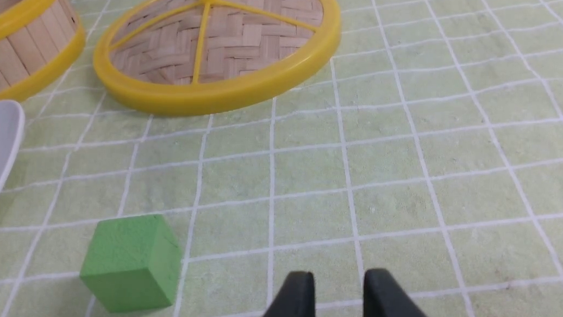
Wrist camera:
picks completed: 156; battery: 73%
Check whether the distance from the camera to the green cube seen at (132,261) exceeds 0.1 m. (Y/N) Y
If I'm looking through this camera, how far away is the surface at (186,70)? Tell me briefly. Estimated at 0.400 m.
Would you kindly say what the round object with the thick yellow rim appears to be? It appears to be a woven basket or tray.
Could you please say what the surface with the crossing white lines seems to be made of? It seems to be made of fabric.
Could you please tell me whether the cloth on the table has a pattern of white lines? Yes, it does.
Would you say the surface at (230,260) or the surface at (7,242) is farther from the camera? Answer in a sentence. The surface at (7,242) is deeper.
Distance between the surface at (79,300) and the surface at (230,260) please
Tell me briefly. Roughly 0.083 m.
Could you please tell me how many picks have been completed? 156 picks
